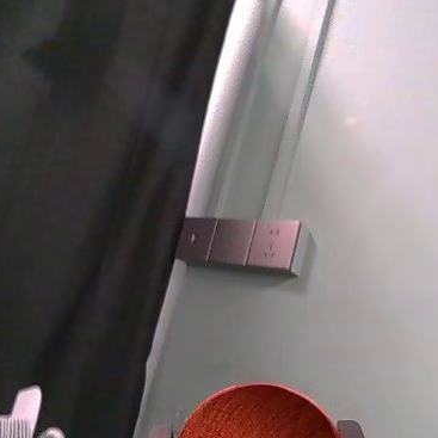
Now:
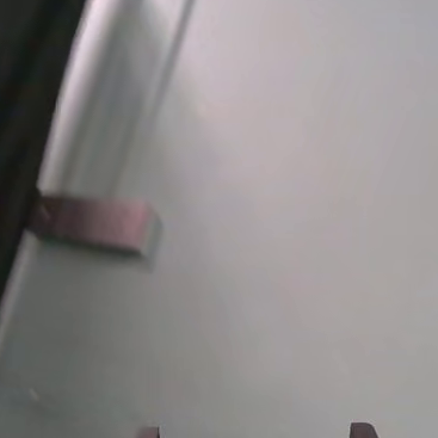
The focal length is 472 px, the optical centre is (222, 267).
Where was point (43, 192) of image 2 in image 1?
[192, 217]
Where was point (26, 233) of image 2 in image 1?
[177, 262]
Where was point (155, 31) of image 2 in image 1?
[296, 46]
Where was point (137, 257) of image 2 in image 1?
[289, 278]
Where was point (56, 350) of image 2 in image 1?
[210, 377]
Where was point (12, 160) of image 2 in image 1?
[162, 188]
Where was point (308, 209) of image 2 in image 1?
out of view
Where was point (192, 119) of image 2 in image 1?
[342, 130]
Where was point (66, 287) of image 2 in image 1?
[217, 312]
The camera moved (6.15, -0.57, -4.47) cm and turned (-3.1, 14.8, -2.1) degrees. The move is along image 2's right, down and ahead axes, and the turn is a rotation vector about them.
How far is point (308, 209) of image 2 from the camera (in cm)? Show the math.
In image 1: out of view, so can't triangulate
Depth ≈ 76.2 cm
